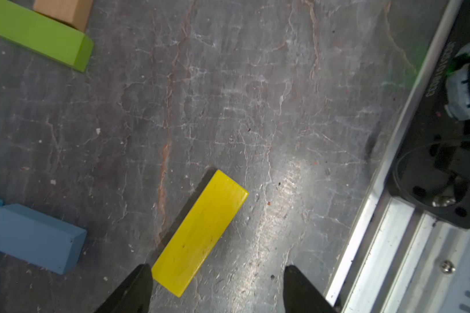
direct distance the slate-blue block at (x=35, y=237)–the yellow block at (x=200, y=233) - 119 mm.
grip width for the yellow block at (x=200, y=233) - 28 mm.
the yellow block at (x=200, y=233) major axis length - 88 mm.
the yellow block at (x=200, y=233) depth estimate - 140 mm.
